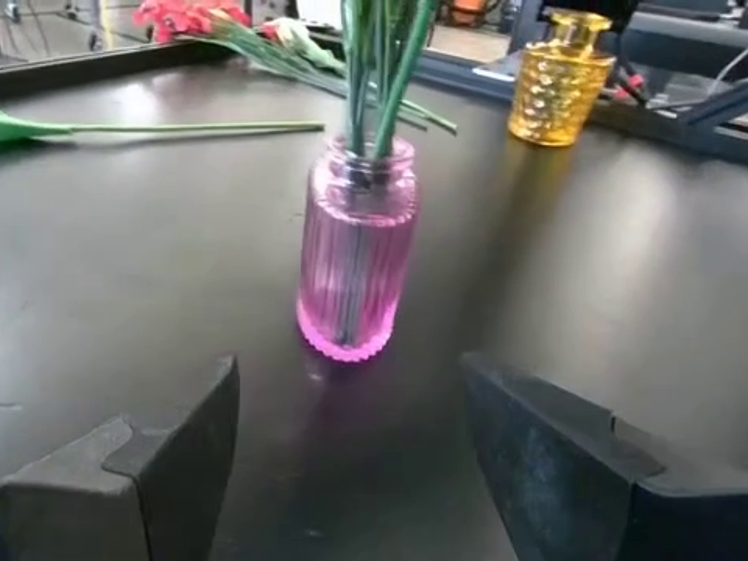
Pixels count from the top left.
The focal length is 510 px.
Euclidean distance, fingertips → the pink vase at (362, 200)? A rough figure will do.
9 cm away.
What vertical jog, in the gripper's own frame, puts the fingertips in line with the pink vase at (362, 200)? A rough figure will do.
Go 2 cm up.
